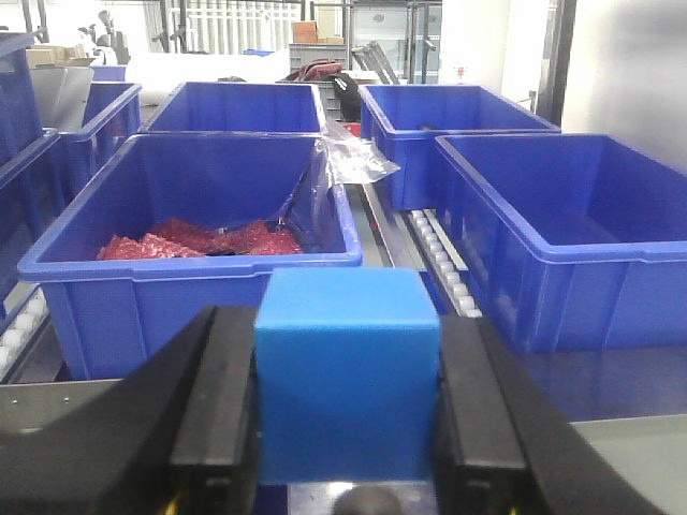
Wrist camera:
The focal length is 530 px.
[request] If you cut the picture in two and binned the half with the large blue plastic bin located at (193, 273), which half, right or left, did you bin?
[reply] left
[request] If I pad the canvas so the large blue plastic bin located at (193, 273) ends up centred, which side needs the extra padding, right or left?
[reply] left
